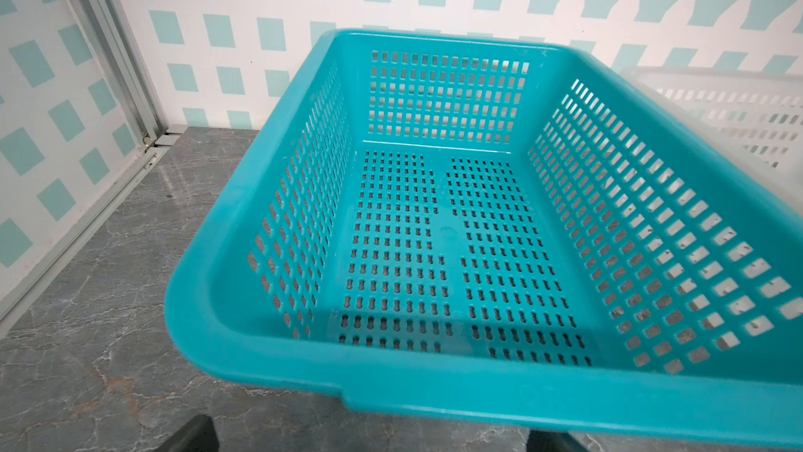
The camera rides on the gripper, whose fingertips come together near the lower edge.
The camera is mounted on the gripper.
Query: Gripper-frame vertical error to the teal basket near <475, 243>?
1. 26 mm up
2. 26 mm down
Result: 2
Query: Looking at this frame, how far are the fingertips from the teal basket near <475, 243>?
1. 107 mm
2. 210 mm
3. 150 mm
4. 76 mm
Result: 2
